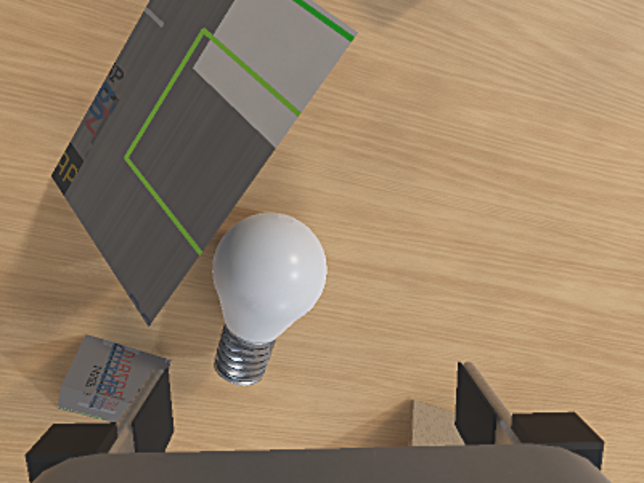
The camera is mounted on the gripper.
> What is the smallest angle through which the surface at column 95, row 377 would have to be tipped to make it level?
about 90°
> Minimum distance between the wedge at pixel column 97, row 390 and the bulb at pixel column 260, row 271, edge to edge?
about 29 mm
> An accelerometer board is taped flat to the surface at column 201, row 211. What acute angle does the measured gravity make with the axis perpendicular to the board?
about 49°
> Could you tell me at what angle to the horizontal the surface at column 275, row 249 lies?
about 47°
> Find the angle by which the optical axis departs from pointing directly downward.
about 26°
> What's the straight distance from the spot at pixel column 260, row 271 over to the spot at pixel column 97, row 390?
about 99 mm
